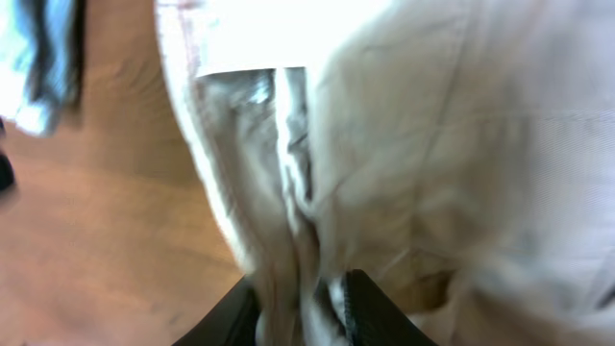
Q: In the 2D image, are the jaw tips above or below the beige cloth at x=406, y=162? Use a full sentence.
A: In the 2D image, the jaw tips are below the beige cloth at x=406, y=162.
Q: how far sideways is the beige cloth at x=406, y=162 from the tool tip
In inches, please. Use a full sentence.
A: The TCP must translate sideways to align with the beige cloth at x=406, y=162, by 2.5 in to the right.
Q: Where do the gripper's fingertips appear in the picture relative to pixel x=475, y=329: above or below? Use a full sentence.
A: In the picture, the gripper's fingertips are above pixel x=475, y=329.
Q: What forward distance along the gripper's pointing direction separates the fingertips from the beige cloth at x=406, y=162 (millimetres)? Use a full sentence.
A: Measured along the approach axis, the fingertips are short of the beige cloth at x=406, y=162 by 107 mm.
